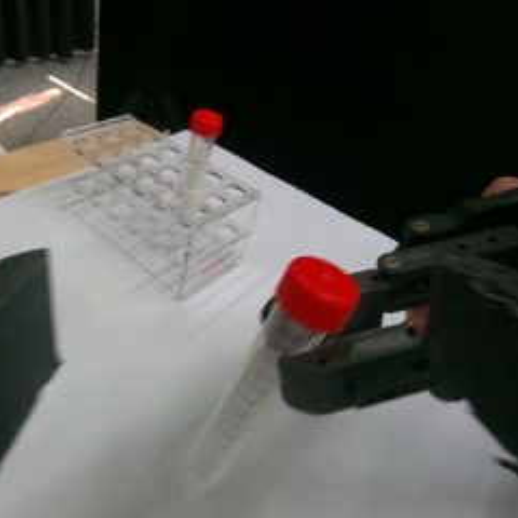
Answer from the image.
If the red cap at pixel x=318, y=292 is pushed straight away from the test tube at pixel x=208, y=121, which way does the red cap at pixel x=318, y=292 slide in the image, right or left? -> right
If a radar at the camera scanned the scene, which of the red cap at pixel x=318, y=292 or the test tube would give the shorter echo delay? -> the red cap
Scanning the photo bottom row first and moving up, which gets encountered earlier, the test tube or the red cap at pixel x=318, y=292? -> the red cap
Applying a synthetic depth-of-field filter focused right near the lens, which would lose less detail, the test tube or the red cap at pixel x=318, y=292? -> the red cap
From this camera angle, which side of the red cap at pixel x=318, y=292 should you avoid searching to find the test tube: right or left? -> right
